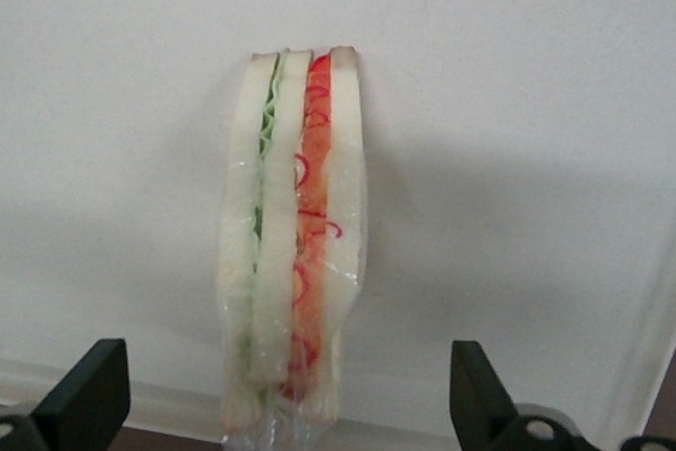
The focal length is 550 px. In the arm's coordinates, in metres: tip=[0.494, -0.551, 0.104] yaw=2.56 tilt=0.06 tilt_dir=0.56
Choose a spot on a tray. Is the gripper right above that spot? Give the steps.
Tray: pixel (515, 81)
Going straight down, the gripper lands at: (301, 306)
Error right in the image ~ 0.091 m
Error up in the image ~ 0.073 m
Image right, in the arm's axes = (cos(yaw), sin(yaw)) = (cos(2.56), sin(2.56)) = (-0.836, 0.549)
Image up, in the arm's axes = (-sin(yaw), cos(yaw)) = (-0.549, -0.836)
Move = error right * image right + error up * image up = 0.091 * (-0.836, 0.549) + 0.073 * (-0.549, -0.836) = (-0.116, -0.011) m
New position = tip + move = (0.494, -0.551) + (-0.116, -0.011) = (0.378, -0.562) m
Distance to move = sqrt((-0.116)**2 + (-0.011)**2) = 0.117 m
Lined up (within 0.02 m)? 0.117 >= 0.02, so no
